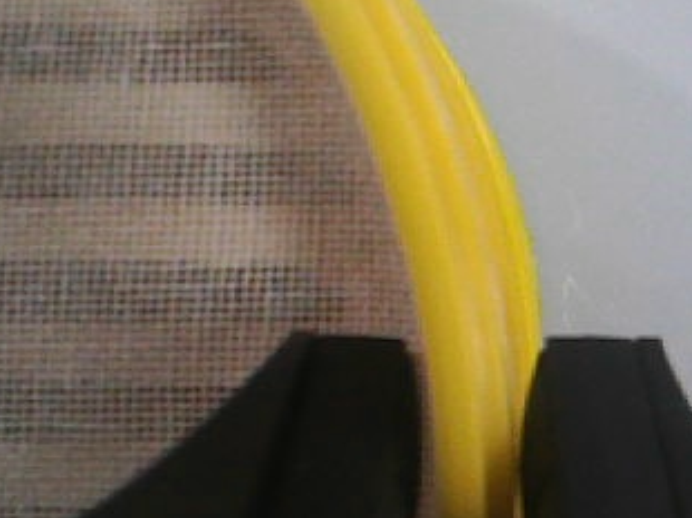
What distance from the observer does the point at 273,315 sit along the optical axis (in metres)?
0.147

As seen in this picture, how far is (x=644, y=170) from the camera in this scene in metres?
0.228

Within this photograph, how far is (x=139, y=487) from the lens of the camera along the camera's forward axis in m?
0.087

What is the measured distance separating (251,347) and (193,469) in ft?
0.191

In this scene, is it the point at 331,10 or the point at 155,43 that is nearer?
the point at 331,10

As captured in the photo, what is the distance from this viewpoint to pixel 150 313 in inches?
5.92

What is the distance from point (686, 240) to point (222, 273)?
11.8cm

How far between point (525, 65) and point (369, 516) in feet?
0.531

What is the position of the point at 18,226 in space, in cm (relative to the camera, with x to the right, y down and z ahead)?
(-4.4, -0.5, 15.5)

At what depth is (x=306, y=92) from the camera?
0.144m

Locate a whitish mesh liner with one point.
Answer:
(23, 121)

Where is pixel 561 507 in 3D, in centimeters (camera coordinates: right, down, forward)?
(1.7, 1.9, 8.7)

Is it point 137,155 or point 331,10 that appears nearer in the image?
point 331,10

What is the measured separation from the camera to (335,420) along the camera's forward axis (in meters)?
0.099

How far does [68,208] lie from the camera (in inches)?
6.07

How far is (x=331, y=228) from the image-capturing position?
0.474 ft

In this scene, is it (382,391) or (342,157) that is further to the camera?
(342,157)

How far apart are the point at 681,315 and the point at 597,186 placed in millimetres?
33
